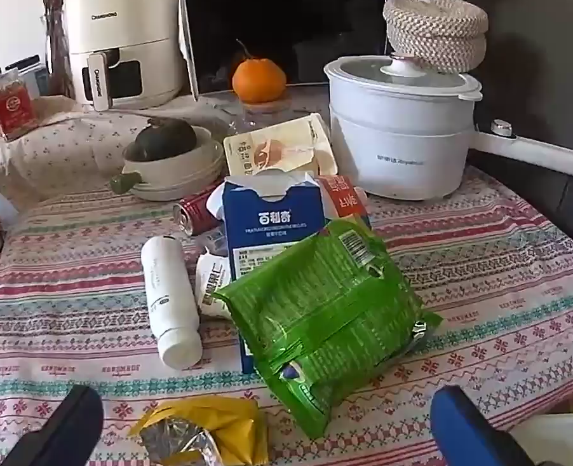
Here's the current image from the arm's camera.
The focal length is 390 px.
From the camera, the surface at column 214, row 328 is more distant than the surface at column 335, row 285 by 5.3cm.
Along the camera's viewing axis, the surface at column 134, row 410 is 29.7cm out.
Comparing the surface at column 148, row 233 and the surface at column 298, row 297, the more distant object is the surface at column 148, row 233.
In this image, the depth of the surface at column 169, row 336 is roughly 31.9cm.
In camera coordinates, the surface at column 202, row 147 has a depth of 56.6cm.
